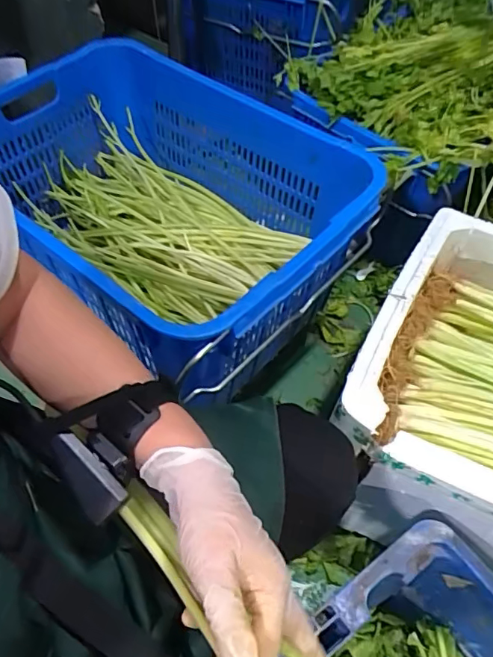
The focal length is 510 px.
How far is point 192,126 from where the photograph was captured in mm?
928

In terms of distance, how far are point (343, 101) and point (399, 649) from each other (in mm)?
891

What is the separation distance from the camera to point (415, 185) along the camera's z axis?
94.5cm

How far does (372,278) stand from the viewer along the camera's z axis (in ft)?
3.67

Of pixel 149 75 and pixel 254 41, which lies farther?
pixel 254 41

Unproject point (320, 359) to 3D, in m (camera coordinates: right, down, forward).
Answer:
(0.143, 0.061, 1.006)

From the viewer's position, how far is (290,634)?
323mm

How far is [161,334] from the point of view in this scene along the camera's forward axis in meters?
0.56

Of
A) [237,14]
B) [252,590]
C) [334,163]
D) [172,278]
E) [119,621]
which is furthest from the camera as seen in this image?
[237,14]

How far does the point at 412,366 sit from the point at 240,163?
1.516 feet

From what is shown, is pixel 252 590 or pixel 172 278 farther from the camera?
pixel 172 278

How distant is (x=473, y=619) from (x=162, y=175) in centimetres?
84.1

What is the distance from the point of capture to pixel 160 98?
3.034 feet

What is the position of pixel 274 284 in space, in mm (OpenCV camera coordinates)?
(32, -50, 590)

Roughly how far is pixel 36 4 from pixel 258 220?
21.69 inches

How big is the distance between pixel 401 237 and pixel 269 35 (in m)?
0.49

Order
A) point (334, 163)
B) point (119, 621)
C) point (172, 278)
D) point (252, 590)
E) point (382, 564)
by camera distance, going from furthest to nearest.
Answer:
point (172, 278)
point (334, 163)
point (382, 564)
point (119, 621)
point (252, 590)

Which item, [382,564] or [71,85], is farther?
[71,85]

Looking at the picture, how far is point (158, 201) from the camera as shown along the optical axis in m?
0.92

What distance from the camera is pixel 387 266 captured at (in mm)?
1119

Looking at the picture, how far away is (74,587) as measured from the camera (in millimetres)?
395

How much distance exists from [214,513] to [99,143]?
884 mm

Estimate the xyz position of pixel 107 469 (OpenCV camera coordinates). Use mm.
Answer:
(-95, 97, 347)
